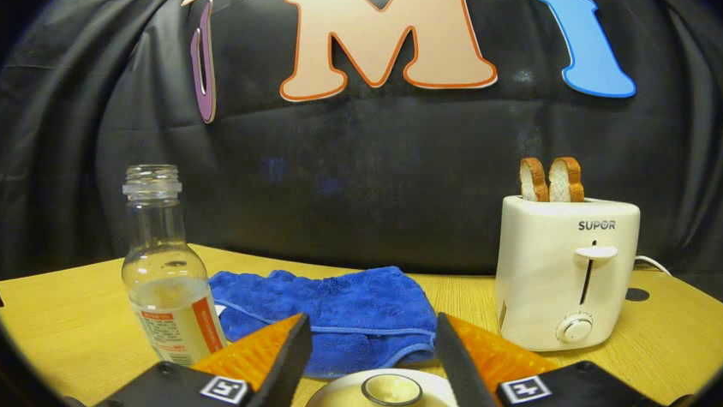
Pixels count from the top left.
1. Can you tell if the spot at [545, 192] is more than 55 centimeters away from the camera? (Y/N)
N.
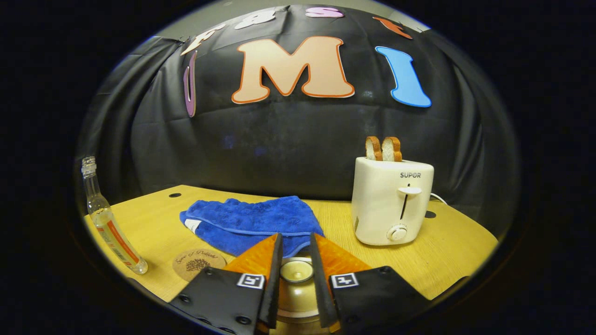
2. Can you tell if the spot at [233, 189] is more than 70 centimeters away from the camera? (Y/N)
N.
